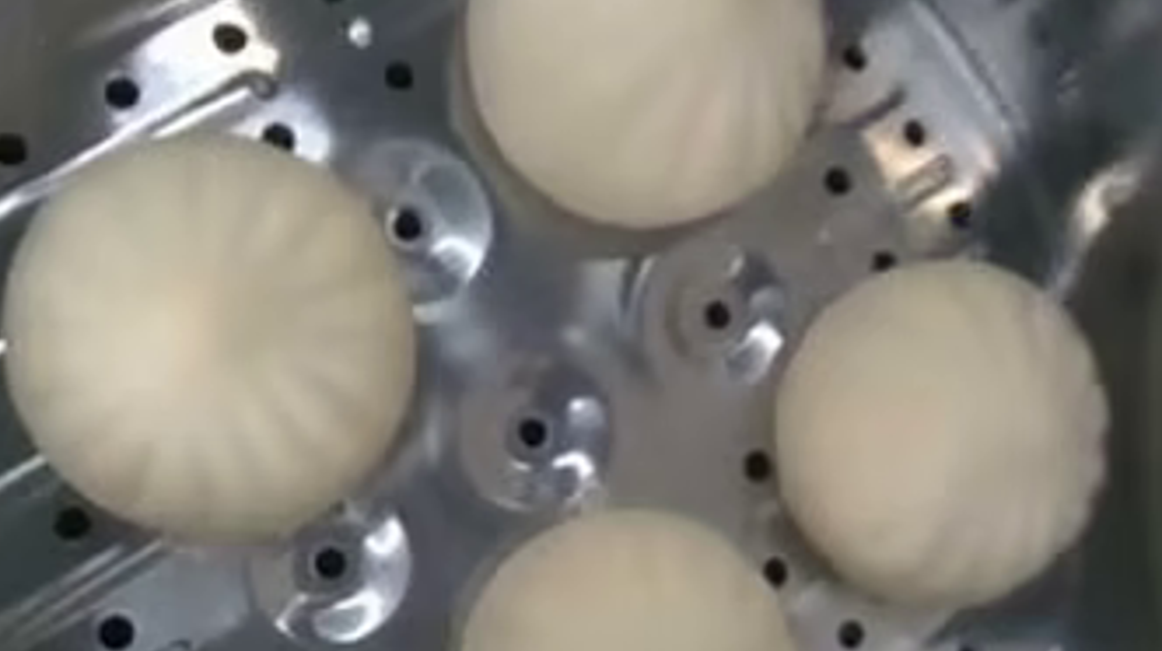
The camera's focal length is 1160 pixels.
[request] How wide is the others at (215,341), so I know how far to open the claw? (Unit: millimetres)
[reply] Roughly 71 mm.
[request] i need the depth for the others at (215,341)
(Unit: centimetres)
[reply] 19.5 cm or so.
